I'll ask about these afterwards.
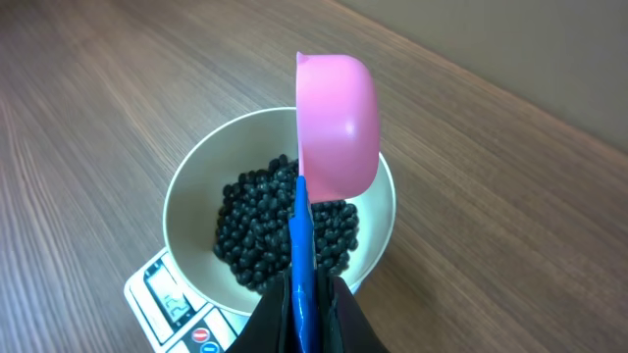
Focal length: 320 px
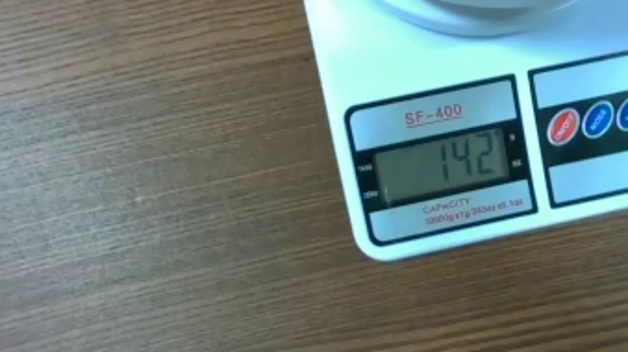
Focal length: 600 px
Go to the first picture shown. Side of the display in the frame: left.
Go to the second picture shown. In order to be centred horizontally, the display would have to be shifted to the left.
